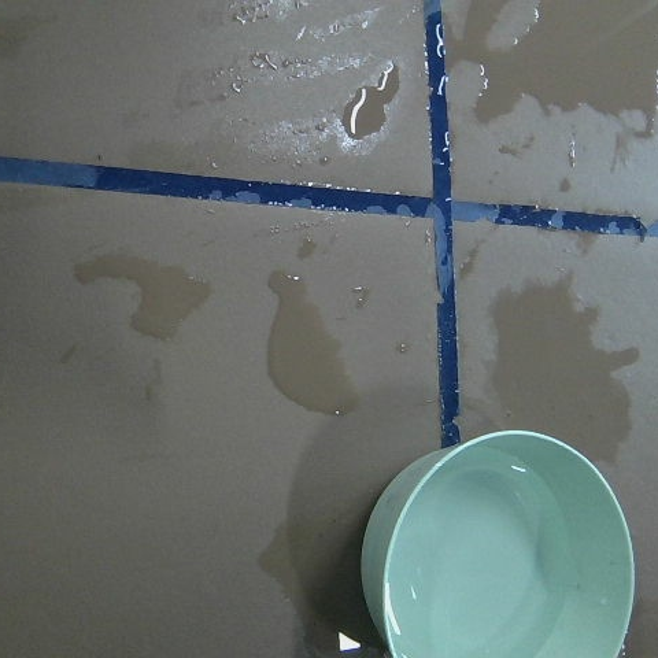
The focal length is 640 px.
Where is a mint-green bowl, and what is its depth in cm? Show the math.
Pixel: (498, 551)
Opposite edges: (363, 544), (629, 544)
Apparent size = 629 - 363 = 266 px
Actual size ~ 11.5 cm
Depth = focal length * actual size / apparent size = 640 * 11.5 / 266 = 27.7 cm
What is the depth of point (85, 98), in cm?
25.6
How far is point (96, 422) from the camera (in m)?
0.25
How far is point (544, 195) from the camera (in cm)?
32.7
